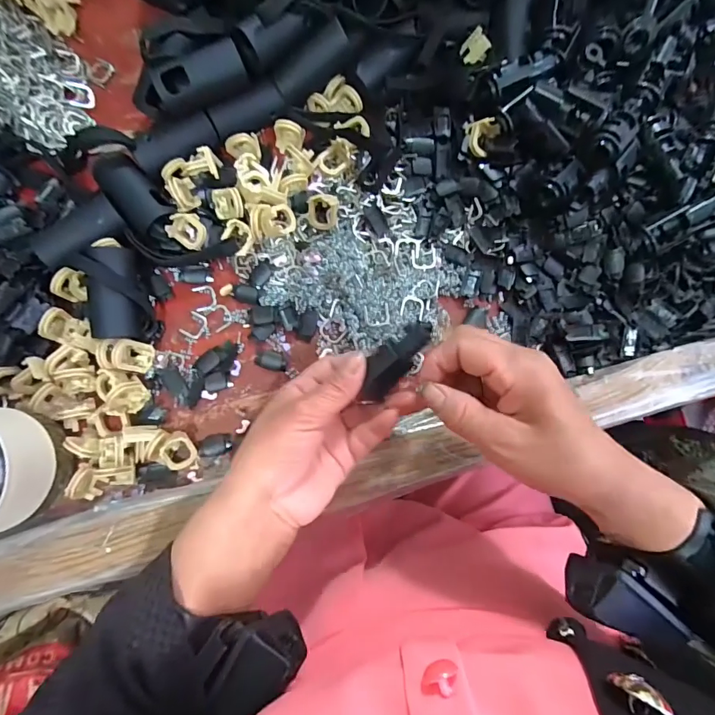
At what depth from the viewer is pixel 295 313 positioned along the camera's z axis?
31.7 cm

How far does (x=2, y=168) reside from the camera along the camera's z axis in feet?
0.991

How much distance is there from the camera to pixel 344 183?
1.087 feet

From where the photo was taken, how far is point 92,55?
1.088ft

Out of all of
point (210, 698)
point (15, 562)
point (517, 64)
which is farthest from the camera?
point (517, 64)

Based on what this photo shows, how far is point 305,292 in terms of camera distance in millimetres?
317

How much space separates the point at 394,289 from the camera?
316 millimetres

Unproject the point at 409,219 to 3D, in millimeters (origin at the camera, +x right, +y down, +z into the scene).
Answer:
(42, -111, 334)

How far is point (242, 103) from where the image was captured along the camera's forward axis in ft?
1.003

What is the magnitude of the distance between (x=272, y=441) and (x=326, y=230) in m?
0.176

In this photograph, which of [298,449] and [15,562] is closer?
[298,449]

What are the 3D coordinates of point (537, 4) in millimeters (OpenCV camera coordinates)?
(138, -272, 319)

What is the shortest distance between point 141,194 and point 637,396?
0.394 m

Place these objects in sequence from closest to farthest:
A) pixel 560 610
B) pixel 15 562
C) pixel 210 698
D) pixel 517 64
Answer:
1. pixel 210 698
2. pixel 560 610
3. pixel 15 562
4. pixel 517 64

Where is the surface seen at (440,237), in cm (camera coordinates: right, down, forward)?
(6.6, -9.6, 33.1)

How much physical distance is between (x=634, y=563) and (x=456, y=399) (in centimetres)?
13.6

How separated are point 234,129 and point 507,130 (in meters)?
0.205

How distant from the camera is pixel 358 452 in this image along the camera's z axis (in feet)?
0.848

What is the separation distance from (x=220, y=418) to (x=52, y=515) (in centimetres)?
12.7

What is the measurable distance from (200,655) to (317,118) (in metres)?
0.363

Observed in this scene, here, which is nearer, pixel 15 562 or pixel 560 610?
pixel 560 610

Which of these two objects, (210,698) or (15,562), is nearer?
(210,698)

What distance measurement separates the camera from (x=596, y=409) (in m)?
0.308
